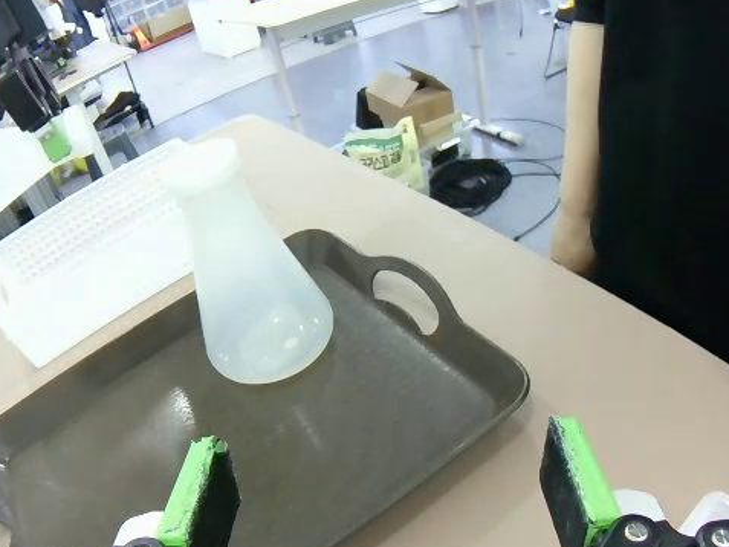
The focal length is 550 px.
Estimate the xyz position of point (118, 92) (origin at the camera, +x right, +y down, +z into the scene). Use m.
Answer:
(-2.017, -1.513, 4.094)

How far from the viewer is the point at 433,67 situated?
3.625m

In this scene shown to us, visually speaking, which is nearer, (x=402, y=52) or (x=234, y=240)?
(x=234, y=240)

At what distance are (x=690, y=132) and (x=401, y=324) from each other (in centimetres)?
26.6

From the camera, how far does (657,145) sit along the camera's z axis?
38.0 centimetres

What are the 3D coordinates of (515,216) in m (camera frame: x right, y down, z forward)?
(0.576, -0.224, 2.060)

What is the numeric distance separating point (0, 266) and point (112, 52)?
201.2 centimetres

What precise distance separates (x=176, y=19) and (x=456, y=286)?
23.318 feet

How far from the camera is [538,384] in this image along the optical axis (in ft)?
1.181

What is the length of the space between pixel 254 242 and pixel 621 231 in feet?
1.052

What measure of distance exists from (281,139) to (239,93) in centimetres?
351.1

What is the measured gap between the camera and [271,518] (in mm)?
319

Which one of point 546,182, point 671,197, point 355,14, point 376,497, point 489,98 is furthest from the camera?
point 489,98

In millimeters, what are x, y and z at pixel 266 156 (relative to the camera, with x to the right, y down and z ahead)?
(-135, -163, 749)

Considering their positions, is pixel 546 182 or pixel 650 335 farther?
pixel 546 182

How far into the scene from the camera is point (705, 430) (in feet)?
0.975

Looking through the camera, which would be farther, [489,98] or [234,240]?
[489,98]

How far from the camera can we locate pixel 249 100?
12.399ft

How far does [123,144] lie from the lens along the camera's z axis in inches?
107.51

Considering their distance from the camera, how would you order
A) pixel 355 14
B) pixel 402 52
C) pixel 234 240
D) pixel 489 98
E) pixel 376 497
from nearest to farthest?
pixel 376 497, pixel 234 240, pixel 355 14, pixel 489 98, pixel 402 52

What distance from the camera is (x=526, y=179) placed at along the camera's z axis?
2242 millimetres

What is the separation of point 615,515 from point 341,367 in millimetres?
325

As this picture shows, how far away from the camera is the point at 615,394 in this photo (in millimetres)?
337
